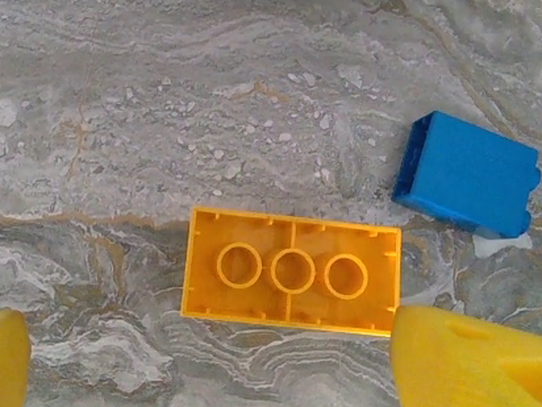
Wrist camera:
Would moving the yellow lego at 259,268 a bit to the right, as the camera sees it, bring it sideways closer to the blue lego at 466,175?
[A] no
[B] yes
B
Tap the blue lego at 466,175 on its side nearest the yellow lego at 259,268. Does it scoot right or left as the camera sees it?
[A] right
[B] left
A
